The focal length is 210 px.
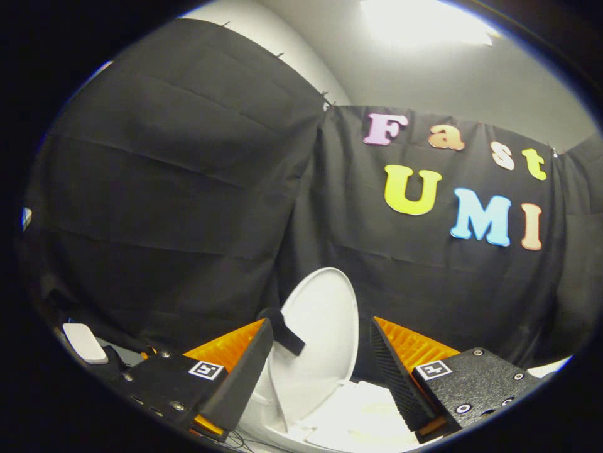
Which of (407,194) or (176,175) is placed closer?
(176,175)

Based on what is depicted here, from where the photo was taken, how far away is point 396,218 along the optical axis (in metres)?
0.999

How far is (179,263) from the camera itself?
0.715 meters

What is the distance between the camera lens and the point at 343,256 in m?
1.073

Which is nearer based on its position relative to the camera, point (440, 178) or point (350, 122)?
point (440, 178)

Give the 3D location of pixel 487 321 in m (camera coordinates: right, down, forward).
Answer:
(0.944, 0.565, 0.615)

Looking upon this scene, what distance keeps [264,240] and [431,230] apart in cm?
87.4

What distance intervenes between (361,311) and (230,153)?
3.550ft

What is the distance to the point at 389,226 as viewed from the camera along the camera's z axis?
1004 millimetres

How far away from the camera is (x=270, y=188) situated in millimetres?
1064

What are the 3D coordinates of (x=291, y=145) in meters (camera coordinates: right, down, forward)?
(-0.069, -0.550, 1.132)

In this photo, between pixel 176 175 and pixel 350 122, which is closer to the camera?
pixel 176 175

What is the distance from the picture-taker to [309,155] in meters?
1.250

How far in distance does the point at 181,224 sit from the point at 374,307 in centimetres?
99.3

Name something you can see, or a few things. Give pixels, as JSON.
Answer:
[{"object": "white toilet lid", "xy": [321, 333]}, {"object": "bright ceiling light", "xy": [421, 22]}]

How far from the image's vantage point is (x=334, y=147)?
1213mm

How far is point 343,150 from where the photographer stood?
1210 millimetres

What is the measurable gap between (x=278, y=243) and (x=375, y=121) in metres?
1.118
